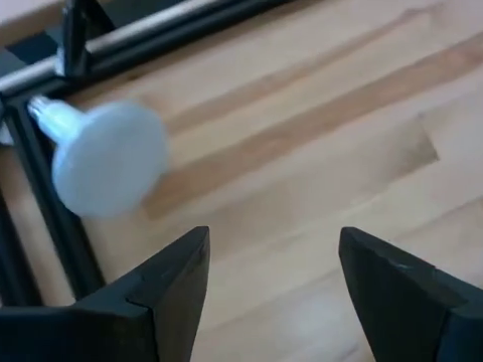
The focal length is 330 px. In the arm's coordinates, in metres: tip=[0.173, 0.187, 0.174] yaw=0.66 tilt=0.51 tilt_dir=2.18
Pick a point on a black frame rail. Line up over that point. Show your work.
Black frame rail: pixel (61, 217)
Spot straight below the gripper: (253, 238)
Error right in the picture: about -0.161 m
Error up in the picture: about 0.017 m
Picture right, in the arm's axes = (cos(yaw), sin(yaw)) = (cos(0.66), sin(0.66)) = (0.790, 0.613)
Picture up, in the arm's axes = (-sin(yaw), cos(yaw)) = (-0.613, 0.790)
Move = error right * picture right + error up * picture up = -0.161 * (0.790, 0.613) + 0.017 * (-0.613, 0.790) = (-0.138, -0.085) m
Goal = tip + move = (0.173, 0.187) + (-0.138, -0.085) = (0.035, 0.102) m
Length of the move = sqrt((-0.138)^2 + (-0.085)^2) = 0.162 m
Lined up before the move (within 0.02 m)? 0.162 >= 0.02, so no
